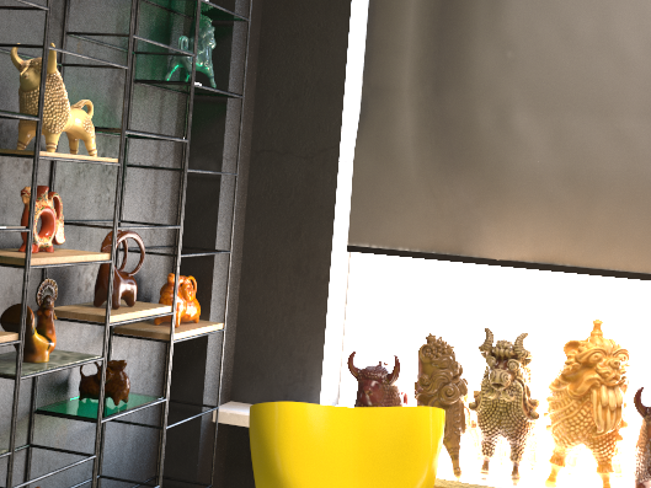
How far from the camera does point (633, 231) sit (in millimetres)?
4493

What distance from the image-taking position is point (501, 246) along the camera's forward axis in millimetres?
4669

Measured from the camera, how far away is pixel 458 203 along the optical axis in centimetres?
474

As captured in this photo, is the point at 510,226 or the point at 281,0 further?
the point at 281,0

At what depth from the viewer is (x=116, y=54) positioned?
4.20 metres

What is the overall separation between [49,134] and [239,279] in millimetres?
1754

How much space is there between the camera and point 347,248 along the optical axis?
4909 mm

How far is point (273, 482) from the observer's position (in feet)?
11.4

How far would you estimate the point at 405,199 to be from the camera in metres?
4.81

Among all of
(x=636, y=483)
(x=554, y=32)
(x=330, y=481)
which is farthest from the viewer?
(x=554, y=32)

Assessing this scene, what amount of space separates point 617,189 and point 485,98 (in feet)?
2.23

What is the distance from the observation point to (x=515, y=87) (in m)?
4.63

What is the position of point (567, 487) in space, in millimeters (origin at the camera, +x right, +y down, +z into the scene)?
(911, 911, 4132)

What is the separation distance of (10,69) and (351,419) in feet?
5.27

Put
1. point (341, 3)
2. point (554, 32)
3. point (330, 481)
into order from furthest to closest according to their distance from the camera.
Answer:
point (341, 3), point (554, 32), point (330, 481)

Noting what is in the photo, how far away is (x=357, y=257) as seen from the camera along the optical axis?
17.0ft

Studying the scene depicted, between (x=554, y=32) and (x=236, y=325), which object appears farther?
(x=236, y=325)

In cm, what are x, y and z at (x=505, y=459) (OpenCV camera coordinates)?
(72, 86, 441)

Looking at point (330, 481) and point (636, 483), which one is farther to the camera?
point (636, 483)

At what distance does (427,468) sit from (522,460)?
695 mm

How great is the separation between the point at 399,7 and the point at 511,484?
6.90 feet

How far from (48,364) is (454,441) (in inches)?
60.1

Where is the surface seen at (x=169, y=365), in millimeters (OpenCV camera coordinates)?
(-604, 469, 4287)
